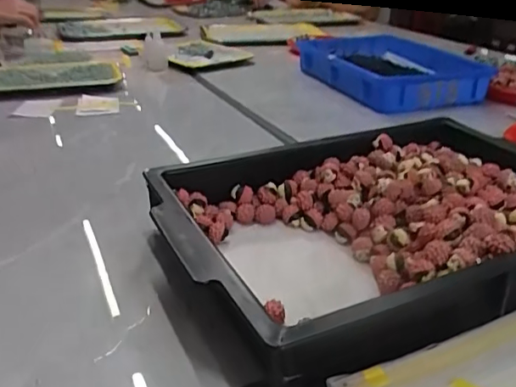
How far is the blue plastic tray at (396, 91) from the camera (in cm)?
107.6
